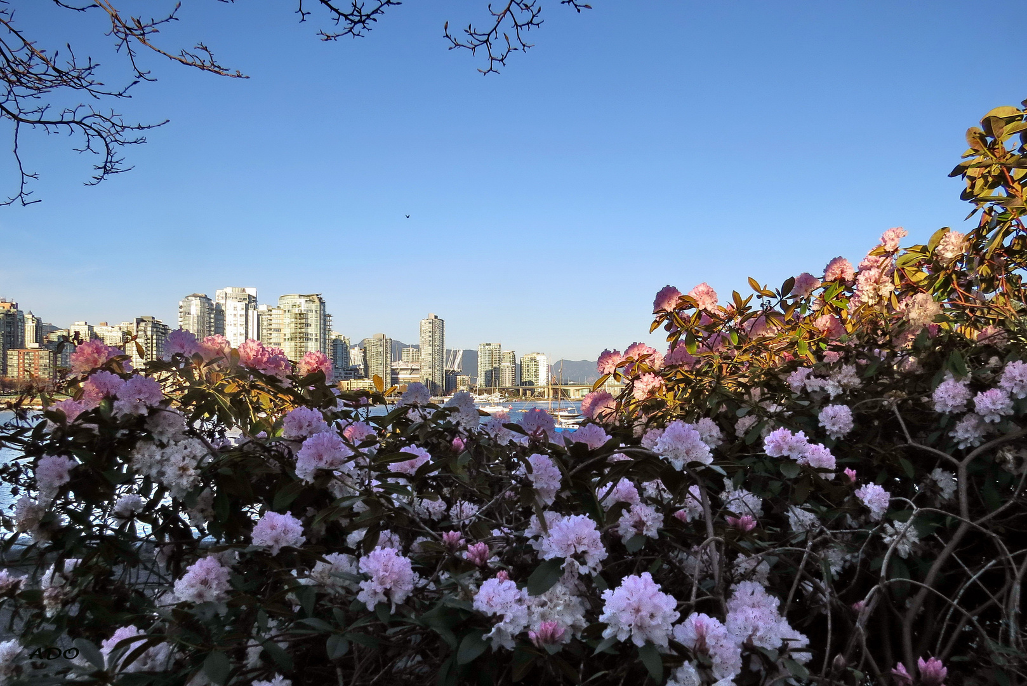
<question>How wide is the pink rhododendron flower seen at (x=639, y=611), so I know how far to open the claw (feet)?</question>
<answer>Roughly 0.4 feet.</answer>
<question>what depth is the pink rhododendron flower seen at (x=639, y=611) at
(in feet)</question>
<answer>Roughly 4.1 feet.</answer>
